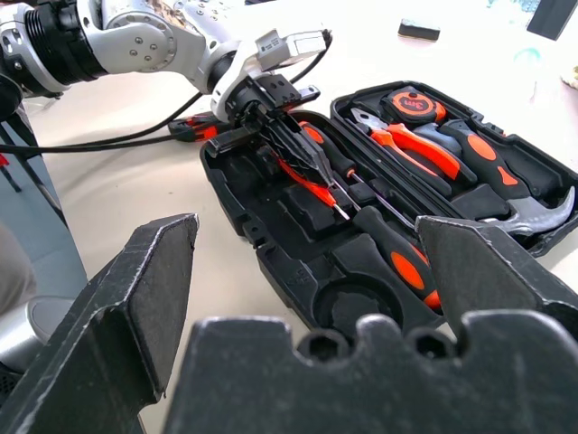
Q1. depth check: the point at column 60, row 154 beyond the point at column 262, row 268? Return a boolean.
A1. True

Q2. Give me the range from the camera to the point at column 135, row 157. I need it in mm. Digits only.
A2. 355

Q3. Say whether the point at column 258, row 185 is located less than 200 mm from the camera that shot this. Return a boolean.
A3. False

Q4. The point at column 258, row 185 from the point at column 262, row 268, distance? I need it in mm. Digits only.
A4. 91

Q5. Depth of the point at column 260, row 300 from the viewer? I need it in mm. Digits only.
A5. 251

